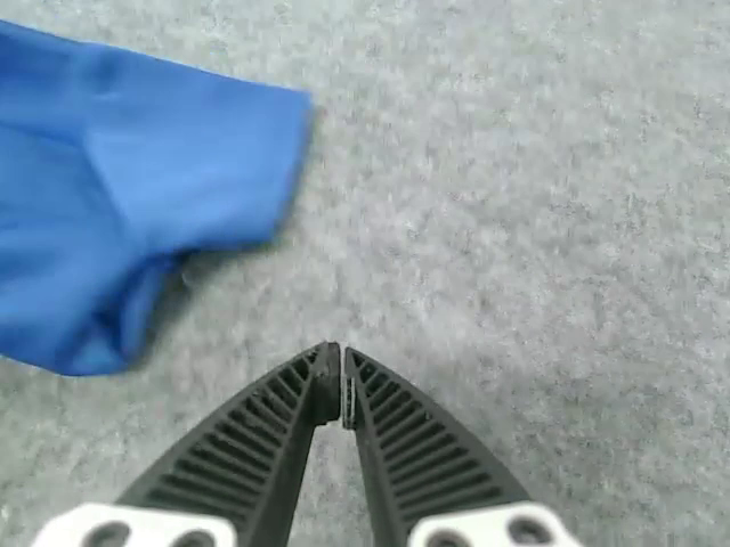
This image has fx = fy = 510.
Q: Of the two, the blue shirt located at <114, 194> and point <383, 484>, which one is farther back? Format: JSON
A: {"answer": "blue shirt located at <114, 194>"}
Q: Of the two, point <421, 529> and point <503, 285>, which one is farther back? Format: JSON
A: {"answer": "point <503, 285>"}
Q: Of the two, point <544, 51> and point <66, 269>, which one is farther back? Format: JSON
A: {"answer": "point <544, 51>"}
Q: Of the two, point <514, 38> and point <586, 153>, which one is farther back? Format: JSON
A: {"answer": "point <514, 38>"}
Q: Checking: how far is point <586, 153> from the blue shirt located at <114, 194>, in cm? No need to be exact. Format: JSON
A: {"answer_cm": 22}
Q: distance point <503, 285> and point <421, 529>
[cm] No need to be exact. Format: JSON
A: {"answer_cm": 15}
